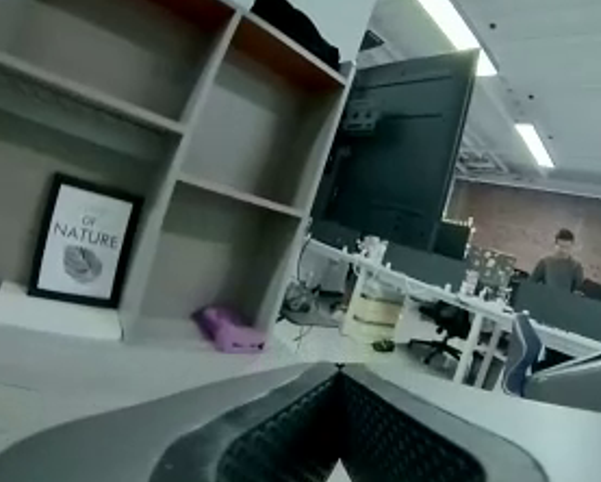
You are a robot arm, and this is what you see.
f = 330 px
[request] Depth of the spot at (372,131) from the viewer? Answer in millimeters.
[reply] 1060 millimeters
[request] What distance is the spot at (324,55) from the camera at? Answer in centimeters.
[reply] 60.7 centimeters
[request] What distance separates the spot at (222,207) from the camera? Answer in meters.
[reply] 0.653 meters
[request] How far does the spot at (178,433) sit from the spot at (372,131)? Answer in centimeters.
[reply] 110.9 centimeters
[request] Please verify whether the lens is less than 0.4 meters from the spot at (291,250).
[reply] Nope
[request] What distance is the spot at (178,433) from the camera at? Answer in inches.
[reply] 2.8 inches
